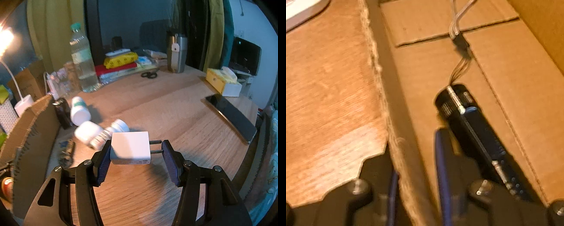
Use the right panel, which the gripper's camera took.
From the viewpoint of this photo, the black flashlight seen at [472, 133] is 5.0 inches away.
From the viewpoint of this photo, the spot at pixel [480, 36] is 7.2 inches away.
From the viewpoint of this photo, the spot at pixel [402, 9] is 7.8 inches away.
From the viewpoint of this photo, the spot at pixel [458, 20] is 7.5 inches away.
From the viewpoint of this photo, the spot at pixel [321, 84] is 6.4 inches away.
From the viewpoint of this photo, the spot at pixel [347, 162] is 5.4 inches away.
